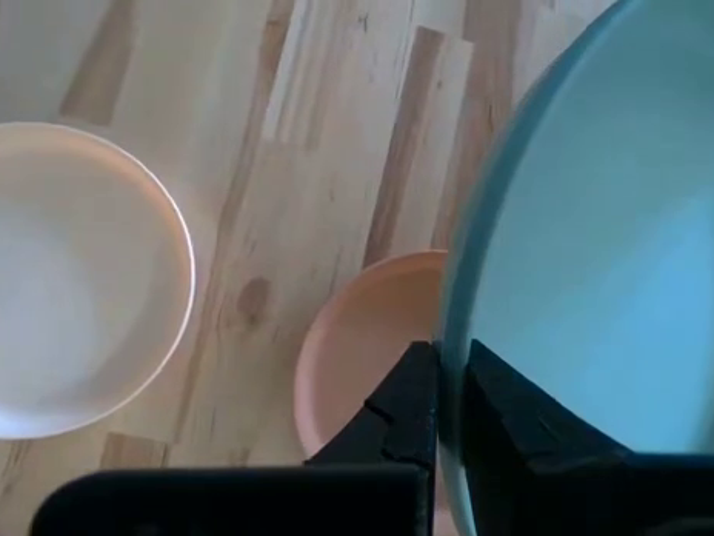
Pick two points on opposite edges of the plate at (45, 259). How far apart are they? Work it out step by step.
True size ≈ 19.0 cm
Opposite edges: (45, 123), (45, 435)
Size in pixels = 435 - 123 = 312 px
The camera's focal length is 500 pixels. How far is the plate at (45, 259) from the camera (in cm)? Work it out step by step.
Distance = focal length × true size / size in pixels = 500 × 19.0 / 312 = 30.4 cm
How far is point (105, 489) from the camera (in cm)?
3.5
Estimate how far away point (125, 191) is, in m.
0.323
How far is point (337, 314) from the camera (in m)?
0.342
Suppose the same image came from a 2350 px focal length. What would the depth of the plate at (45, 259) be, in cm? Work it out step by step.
Distance = focal length × true size / size in pixels = 2350 × 19.0 / 312 = 143.1 cm
